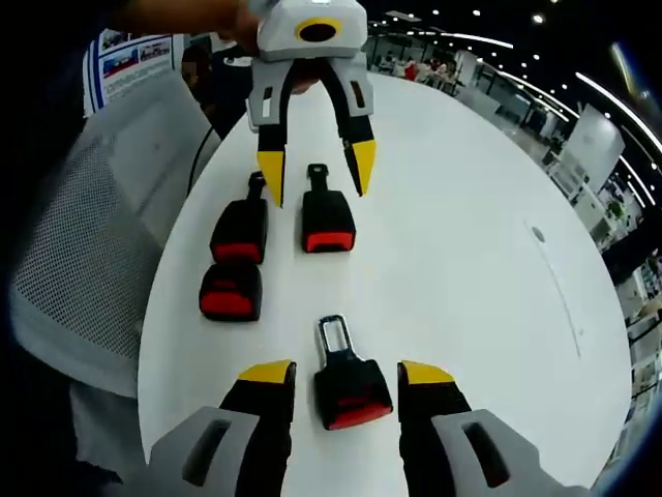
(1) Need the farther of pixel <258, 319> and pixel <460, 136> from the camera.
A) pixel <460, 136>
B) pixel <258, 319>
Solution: A) pixel <460, 136>
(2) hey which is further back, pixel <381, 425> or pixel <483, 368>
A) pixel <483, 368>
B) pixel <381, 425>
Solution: A) pixel <483, 368>
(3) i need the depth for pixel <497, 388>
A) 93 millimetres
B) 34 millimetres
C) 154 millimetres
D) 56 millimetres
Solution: C) 154 millimetres
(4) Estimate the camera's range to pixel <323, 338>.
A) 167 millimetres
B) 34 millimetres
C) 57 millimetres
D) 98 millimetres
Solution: A) 167 millimetres
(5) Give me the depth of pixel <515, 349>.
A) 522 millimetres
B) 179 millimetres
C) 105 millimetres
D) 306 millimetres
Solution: B) 179 millimetres
